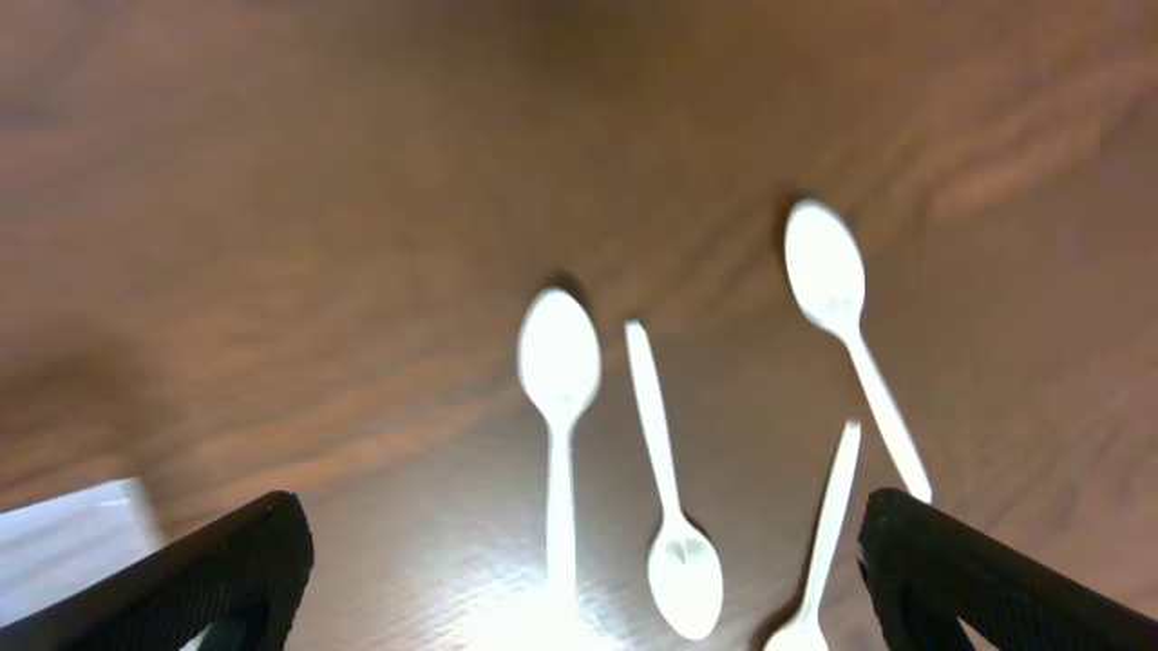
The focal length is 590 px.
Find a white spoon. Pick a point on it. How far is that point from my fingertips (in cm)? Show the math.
Where the fingertips would meet: at (572, 538), depth ≈ 9.5 cm
White spoon: at (556, 335), depth ≈ 29.8 cm
Forward = object depth - fingertip depth = 29.8 - 9.5 = 20.3 cm
Right of the fingertips ≈ -0.9 cm
Down from the fingertips ≈ -2.8 cm
Total distance = sqrt(forward^2 + right^2 + down^2) = sqrt(20.3^2 + (-0.9)^2 + (-2.8)^2) = 20.5 cm
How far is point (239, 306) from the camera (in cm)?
30.3
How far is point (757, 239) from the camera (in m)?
0.305
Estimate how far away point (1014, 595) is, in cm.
6.3
